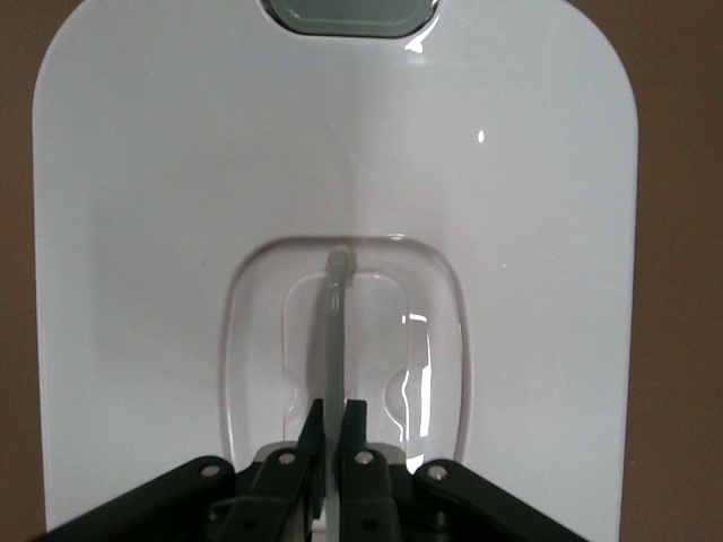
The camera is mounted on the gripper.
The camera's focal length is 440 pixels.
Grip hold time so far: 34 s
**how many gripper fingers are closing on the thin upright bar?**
Two fingers

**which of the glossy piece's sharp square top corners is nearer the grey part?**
Neither, since the glossy piece's top corners are rounded, not sharp and square.

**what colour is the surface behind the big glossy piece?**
The surface behind it is brown.

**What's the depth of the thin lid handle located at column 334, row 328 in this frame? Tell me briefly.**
Roughly 16.3 centimeters from the viewpoint.

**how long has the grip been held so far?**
The grip has been held for 34 s so far.

